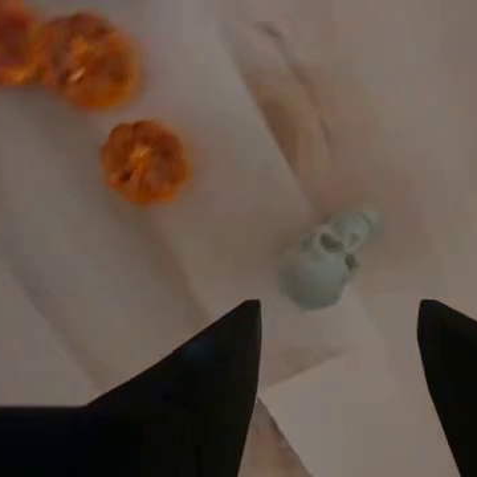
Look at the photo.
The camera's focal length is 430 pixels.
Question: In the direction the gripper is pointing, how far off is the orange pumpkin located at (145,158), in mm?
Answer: 19 mm

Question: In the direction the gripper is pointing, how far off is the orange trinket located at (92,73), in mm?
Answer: 21 mm

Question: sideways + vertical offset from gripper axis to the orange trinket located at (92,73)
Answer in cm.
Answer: left by 6.4 cm and up by 5.7 cm

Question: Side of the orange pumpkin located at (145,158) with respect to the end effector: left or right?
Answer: left

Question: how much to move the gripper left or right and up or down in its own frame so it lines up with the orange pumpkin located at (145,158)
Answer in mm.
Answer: left by 53 mm and up by 36 mm

